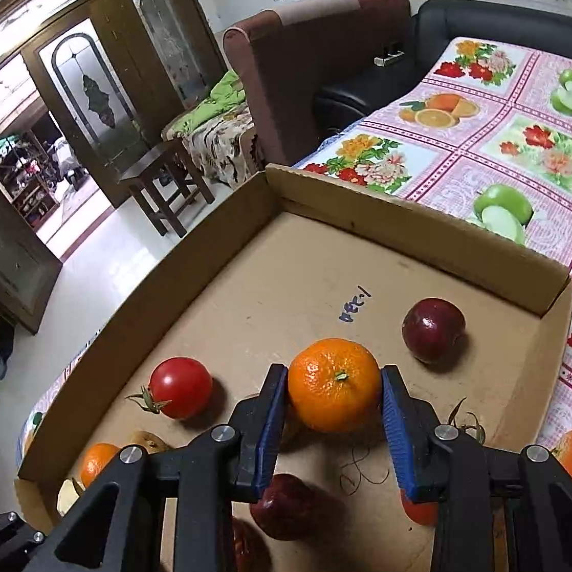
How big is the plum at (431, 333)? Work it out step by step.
Actual size ~ 2.9 cm
Endpoints: (421, 362), (444, 300)
Size in pixels = sqrt((444 - 421)**2 + (362 - 300)**2) = 66 px
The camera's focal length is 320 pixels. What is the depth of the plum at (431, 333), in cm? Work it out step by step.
Distance from the camera = focal length * actual size / size in pixels = 320 * 2.9 / 66 = 14.1 cm
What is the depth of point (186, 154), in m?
1.532
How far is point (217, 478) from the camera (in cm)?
6.1
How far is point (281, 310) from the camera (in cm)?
17.6
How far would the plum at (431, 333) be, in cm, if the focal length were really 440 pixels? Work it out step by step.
Distance from the camera = focal length * actual size / size in pixels = 440 * 2.9 / 66 = 19.3 cm
